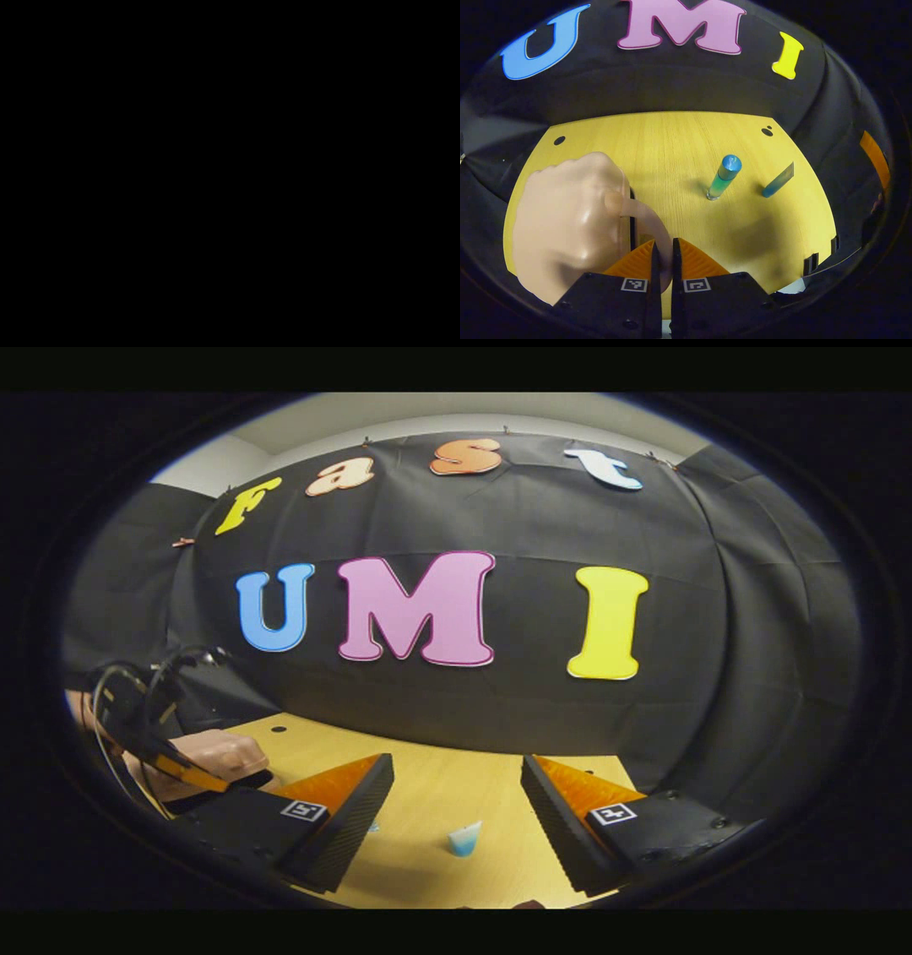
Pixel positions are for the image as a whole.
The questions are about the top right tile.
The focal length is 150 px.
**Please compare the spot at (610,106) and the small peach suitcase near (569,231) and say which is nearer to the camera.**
small peach suitcase near (569,231)

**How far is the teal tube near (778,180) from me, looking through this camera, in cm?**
33

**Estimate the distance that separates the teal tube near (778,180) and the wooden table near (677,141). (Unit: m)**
0.33

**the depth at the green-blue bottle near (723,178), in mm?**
272

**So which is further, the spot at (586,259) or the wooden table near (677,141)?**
wooden table near (677,141)

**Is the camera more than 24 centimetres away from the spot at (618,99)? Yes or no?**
Yes.

